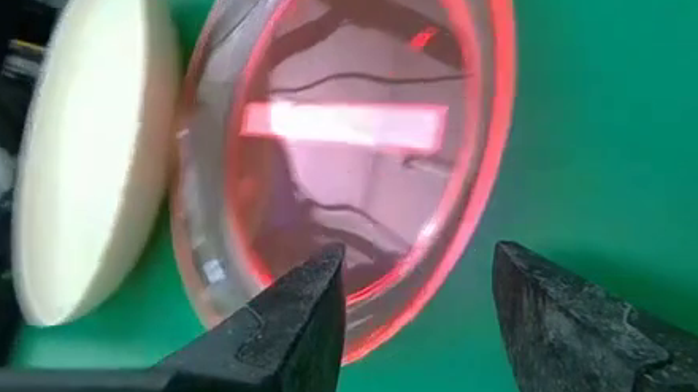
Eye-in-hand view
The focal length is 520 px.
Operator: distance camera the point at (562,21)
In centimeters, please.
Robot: Approximately 11.5 cm
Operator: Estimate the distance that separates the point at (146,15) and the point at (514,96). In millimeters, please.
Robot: Approximately 200 mm
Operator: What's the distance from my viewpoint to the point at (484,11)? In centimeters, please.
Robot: Approximately 13.3 cm
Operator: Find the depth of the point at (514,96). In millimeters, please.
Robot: Approximately 122 mm
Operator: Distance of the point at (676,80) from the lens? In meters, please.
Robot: Approximately 0.095 m
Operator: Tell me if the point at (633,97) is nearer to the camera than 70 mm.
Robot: No
